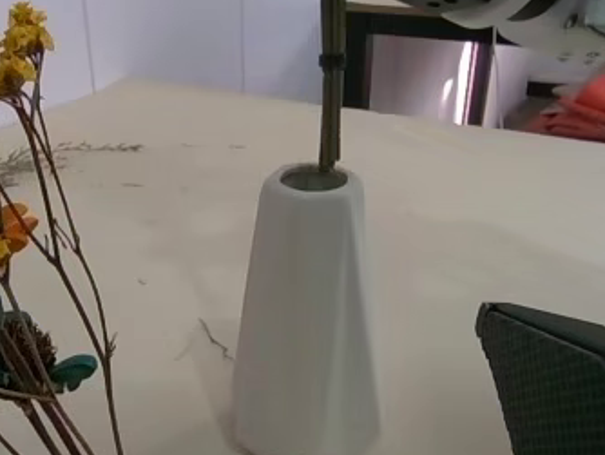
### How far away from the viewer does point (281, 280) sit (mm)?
~327 mm

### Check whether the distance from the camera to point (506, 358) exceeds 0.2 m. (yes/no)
no

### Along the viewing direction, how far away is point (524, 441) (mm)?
~96 mm

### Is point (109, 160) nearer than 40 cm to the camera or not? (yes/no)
no

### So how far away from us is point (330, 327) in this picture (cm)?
~32.6 cm

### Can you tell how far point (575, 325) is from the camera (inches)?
~3.6 in

